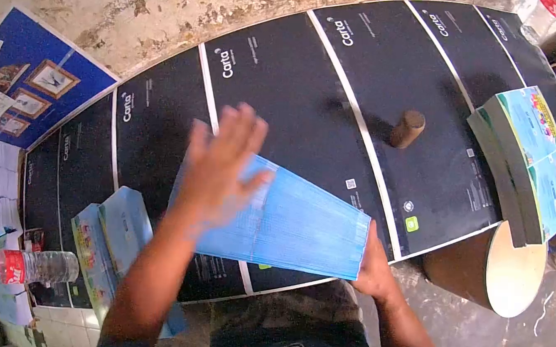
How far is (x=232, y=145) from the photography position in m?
0.320

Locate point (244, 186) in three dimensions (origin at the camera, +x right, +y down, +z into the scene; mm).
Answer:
(-43, 17, 324)

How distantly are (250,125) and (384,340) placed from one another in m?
0.398

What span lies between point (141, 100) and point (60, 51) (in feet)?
0.907

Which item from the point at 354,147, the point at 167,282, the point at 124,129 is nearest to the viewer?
the point at 167,282

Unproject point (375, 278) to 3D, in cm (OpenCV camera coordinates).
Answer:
(15.1, 15.4, 34.4)

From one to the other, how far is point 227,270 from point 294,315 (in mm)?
159

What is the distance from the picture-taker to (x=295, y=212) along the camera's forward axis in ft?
1.153

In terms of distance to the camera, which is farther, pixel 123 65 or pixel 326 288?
pixel 123 65

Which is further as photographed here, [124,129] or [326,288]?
[124,129]

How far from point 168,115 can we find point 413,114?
0.504m

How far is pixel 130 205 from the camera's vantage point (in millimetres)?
440

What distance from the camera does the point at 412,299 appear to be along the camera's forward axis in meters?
1.049

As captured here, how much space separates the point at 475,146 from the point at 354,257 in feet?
1.248

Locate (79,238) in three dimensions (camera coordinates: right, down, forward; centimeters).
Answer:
(-47.0, 14.2, 45.7)

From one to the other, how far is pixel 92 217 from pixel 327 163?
516 mm

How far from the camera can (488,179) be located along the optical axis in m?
0.408

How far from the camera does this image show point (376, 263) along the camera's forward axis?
1.131 feet

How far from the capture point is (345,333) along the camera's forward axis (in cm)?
40.6

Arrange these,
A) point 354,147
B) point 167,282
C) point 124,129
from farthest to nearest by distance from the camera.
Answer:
point 124,129 → point 354,147 → point 167,282

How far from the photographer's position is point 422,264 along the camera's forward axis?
1066 mm

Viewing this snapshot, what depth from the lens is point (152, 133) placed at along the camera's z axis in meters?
0.547
